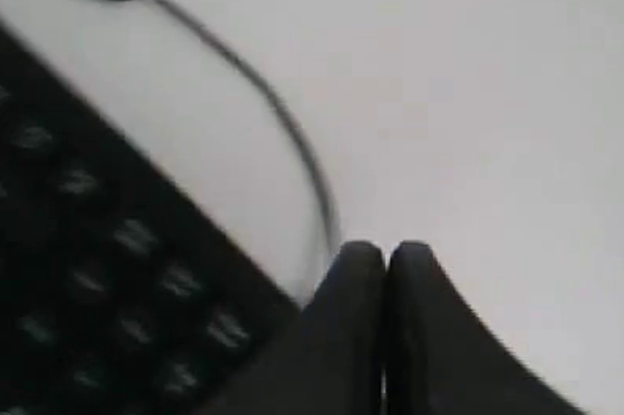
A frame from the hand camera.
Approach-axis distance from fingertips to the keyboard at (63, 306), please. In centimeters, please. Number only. 9.6
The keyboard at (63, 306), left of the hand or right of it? left
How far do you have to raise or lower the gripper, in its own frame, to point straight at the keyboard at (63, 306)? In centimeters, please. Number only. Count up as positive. -5.8
